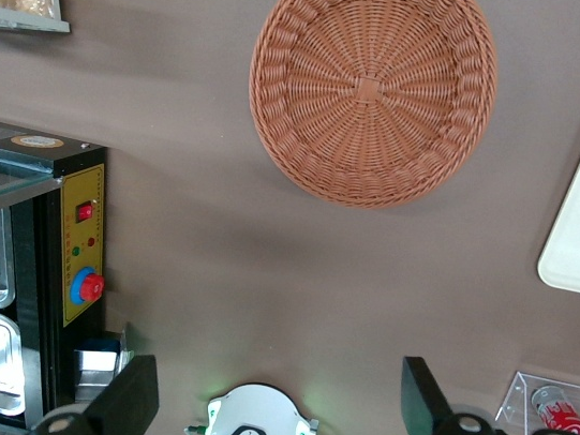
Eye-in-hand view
1. Calculate the distance from the spot at x=218, y=420 to the spot at x=544, y=71. Measure in cm. Just the number.
70.3
2. Estimate depth: the spot at x=544, y=71. Measure in cm. Just the number.
50.3
3. How far is the spot at x=218, y=420 from where the picture was taken? Measure in cm. Just the number.
68.6
4. The spot at x=382, y=290 is how far from the camera? Measure in cm. Just the number.
63.2
5. Could you check if the spot at x=32, y=125 is closer to the camera than 30 centimetres?
No.
6. Guess how far the spot at x=33, y=102 is from the lens. Measure in cm. Just the number.
62.4
